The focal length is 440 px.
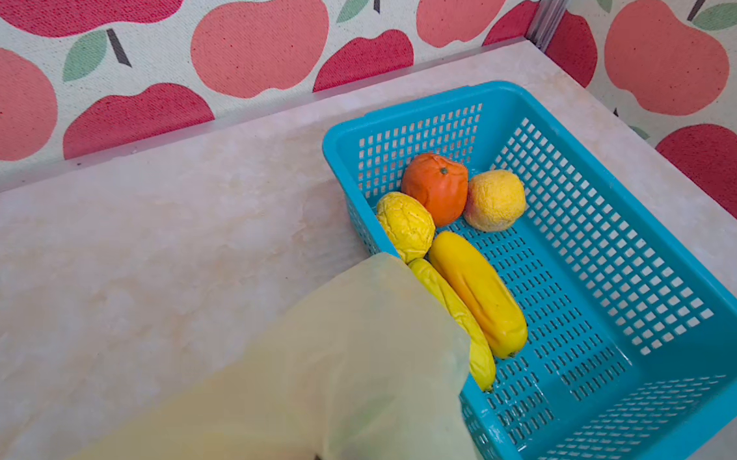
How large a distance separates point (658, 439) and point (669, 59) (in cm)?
57.1

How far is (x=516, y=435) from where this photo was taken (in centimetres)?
40.8

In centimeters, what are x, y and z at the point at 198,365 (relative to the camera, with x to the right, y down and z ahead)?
(-15.5, 11.4, 39.0)

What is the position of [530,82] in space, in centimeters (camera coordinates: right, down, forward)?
(25.5, -22.2, 71.1)

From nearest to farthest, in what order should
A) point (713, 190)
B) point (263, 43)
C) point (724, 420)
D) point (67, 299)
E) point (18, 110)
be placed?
point (724, 420) < point (67, 299) < point (18, 110) < point (263, 43) < point (713, 190)

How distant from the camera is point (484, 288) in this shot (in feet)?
1.401

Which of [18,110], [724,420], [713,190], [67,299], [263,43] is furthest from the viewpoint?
[713,190]

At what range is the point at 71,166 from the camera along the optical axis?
50.1 centimetres

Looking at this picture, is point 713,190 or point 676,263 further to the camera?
point 713,190

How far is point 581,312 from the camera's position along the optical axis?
48.9cm

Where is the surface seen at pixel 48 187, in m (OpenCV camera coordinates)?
(-0.356, -0.044, 0.460)

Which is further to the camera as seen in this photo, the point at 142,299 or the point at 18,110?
the point at 18,110

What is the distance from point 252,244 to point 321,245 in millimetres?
75

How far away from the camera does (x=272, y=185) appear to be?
515mm

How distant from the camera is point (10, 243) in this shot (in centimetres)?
41.7

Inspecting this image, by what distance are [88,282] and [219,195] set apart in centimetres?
15.5

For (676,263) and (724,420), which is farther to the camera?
(676,263)

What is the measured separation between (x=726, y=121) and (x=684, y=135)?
57 mm

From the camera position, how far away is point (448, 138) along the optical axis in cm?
52.2

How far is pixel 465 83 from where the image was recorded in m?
0.685

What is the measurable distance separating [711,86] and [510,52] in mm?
280

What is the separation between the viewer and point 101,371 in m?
0.372

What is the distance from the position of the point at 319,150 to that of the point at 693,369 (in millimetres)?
434
